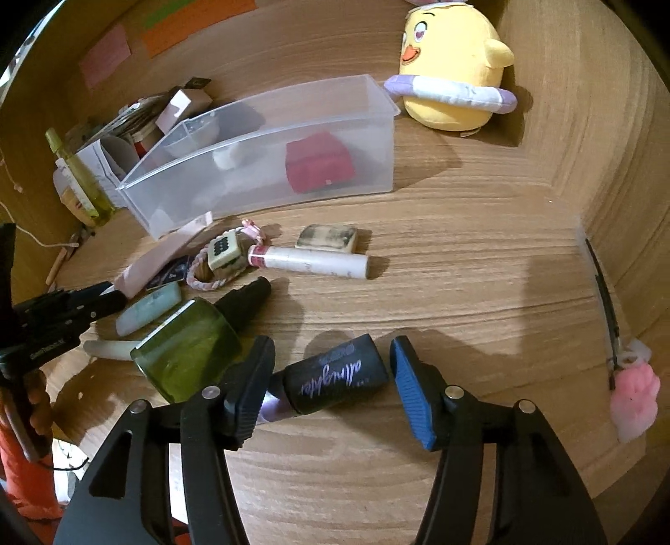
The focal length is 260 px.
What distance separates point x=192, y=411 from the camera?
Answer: around 6.4 cm
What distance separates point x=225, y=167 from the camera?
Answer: around 18.0 cm
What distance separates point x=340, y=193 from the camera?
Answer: around 20.8 cm
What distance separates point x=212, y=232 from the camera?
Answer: around 22.1 cm
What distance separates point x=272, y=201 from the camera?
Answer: around 21.4 cm
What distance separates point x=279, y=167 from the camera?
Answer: around 18.4 cm
